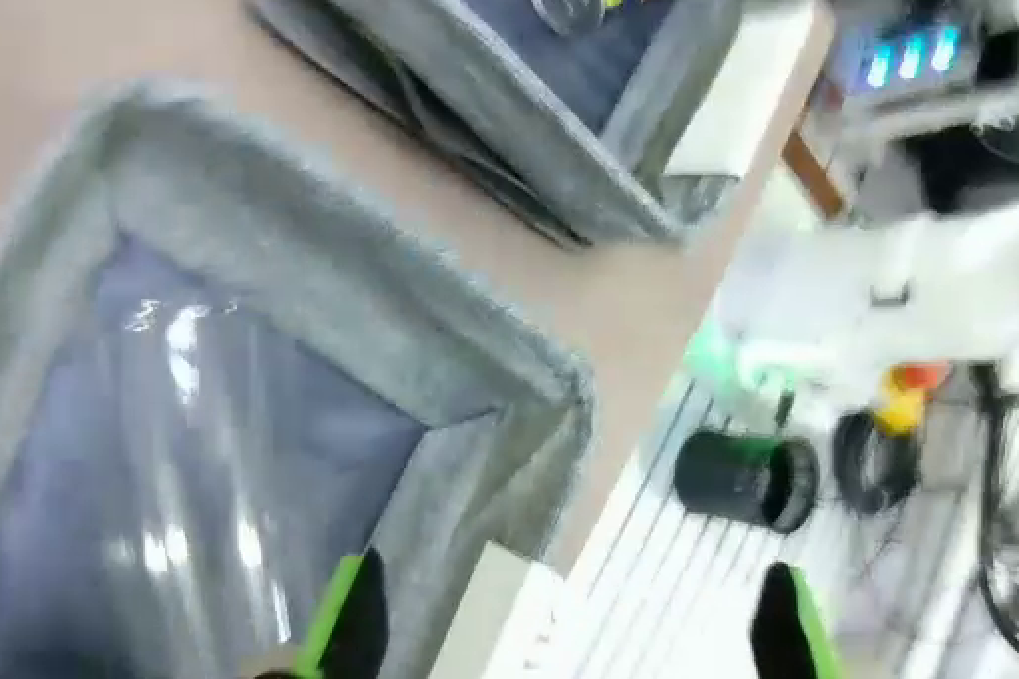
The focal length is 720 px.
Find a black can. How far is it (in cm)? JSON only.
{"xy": [759, 480], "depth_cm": 57.1}
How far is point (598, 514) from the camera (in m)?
0.394
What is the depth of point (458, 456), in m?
0.337
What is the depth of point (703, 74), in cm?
37.4
